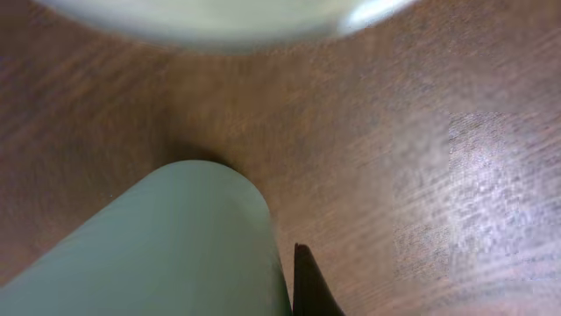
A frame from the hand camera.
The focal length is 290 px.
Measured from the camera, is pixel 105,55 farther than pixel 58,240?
No.
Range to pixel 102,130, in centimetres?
About 11.7 cm.
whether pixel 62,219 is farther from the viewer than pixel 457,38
Yes.
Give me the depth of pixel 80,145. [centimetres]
About 11.9 cm.
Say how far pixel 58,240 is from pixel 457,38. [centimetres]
About 19.0 cm.
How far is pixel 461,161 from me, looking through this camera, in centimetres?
About 11.7 cm.
